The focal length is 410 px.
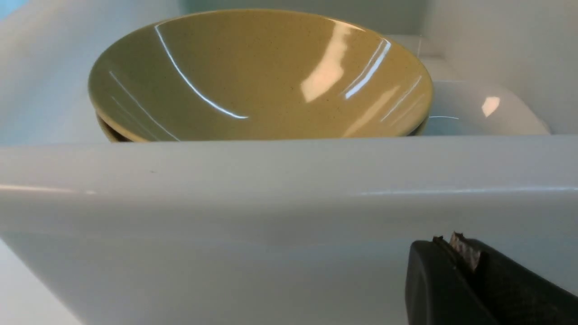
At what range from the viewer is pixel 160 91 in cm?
32.1

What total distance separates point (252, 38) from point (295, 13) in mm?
45

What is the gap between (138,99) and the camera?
297 mm

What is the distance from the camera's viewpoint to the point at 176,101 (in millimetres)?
332

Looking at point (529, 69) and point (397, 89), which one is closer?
point (397, 89)

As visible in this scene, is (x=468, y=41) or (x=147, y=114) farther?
(x=468, y=41)

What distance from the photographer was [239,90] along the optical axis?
0.37 meters

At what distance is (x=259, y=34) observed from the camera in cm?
37.1

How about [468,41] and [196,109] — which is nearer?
[196,109]

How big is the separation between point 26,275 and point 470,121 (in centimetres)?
37.5

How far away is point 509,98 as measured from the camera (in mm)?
381

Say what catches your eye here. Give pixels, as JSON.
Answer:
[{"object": "big tub", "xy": [361, 253]}]

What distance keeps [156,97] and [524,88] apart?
33.2 cm

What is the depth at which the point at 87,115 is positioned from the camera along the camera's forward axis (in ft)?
1.28

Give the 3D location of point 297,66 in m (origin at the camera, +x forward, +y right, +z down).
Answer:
(0.374, 0.006, -0.093)

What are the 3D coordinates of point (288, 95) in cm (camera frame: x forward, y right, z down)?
(37.2, -0.3, -6.6)

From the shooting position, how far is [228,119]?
0.36 metres

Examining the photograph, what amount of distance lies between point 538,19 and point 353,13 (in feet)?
0.89
